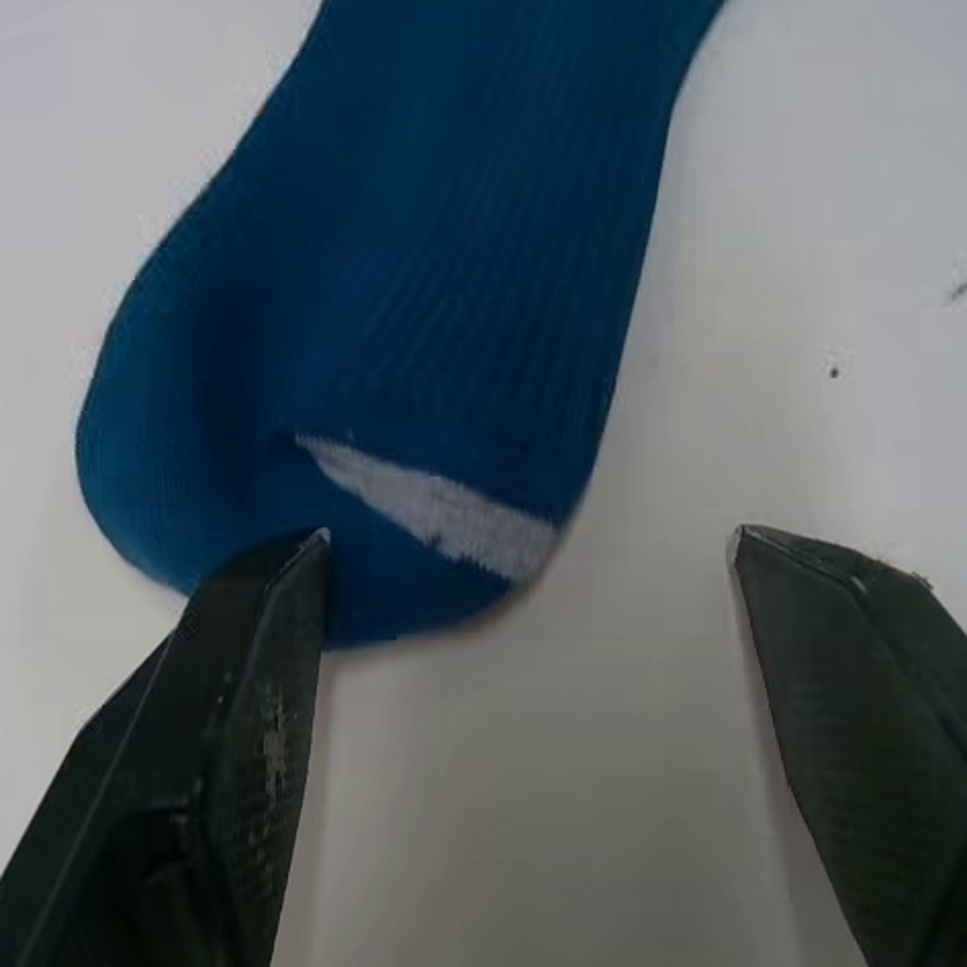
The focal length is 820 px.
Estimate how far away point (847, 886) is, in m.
0.072
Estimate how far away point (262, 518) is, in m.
0.101
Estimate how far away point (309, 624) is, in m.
0.088
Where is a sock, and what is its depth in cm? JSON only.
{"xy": [369, 338], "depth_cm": 10.7}
